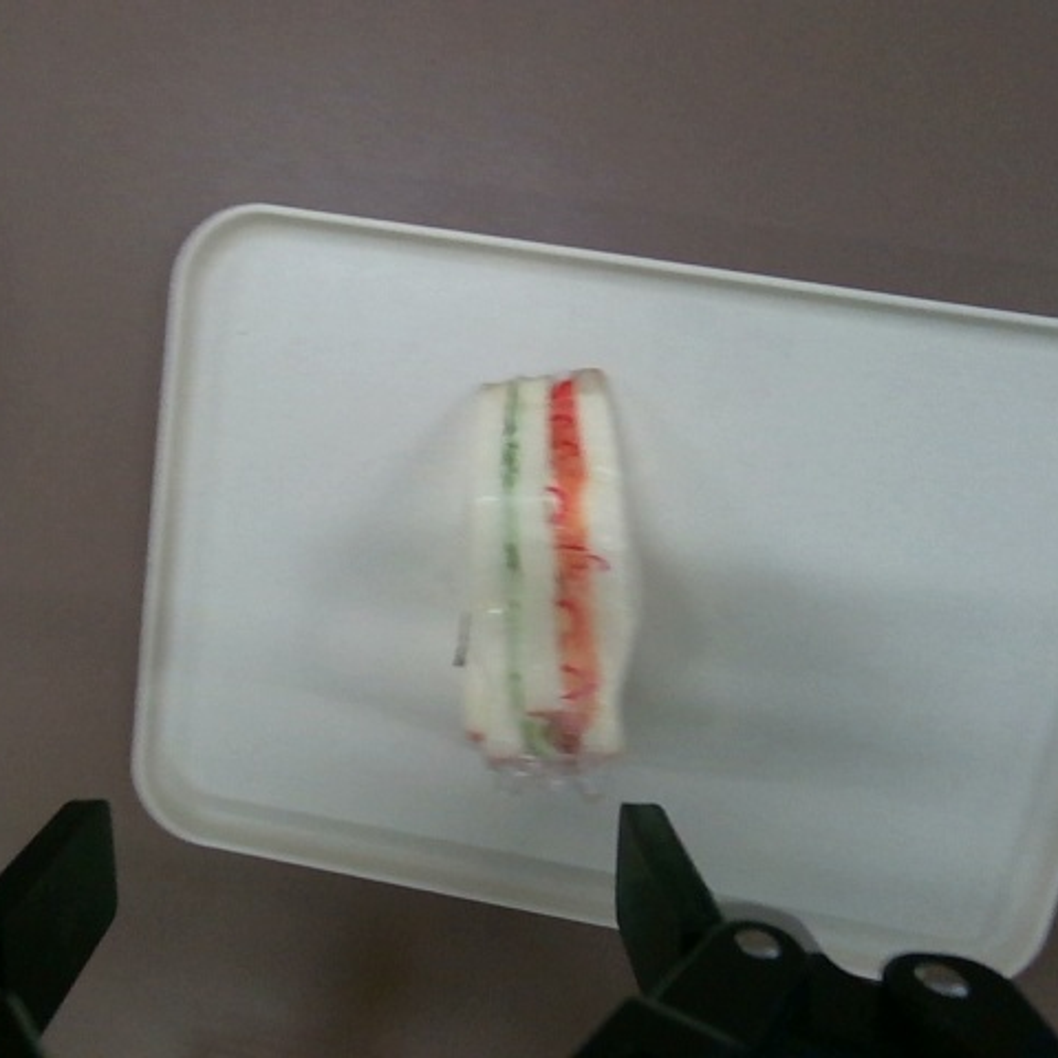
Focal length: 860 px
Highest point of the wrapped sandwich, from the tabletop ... 9.8 cm
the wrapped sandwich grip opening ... 5.0 cm
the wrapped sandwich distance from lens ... 25.9 cm
